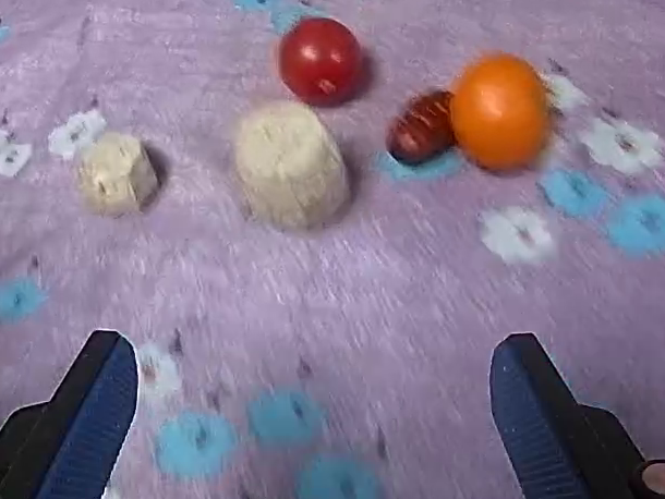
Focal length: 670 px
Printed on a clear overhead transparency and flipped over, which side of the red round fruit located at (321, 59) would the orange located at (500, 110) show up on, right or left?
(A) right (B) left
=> (B) left
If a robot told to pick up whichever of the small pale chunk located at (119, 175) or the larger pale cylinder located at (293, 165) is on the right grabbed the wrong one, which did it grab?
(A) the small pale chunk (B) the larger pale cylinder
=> (A) the small pale chunk
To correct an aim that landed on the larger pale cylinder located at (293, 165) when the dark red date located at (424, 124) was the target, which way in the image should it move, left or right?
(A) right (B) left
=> (A) right
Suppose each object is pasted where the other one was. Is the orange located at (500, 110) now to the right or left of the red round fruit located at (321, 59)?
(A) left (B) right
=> (A) left
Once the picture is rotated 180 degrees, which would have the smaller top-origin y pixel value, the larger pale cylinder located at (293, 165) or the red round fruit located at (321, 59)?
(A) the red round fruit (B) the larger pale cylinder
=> (B) the larger pale cylinder
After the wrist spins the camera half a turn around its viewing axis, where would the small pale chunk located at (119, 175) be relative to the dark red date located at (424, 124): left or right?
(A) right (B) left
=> (A) right
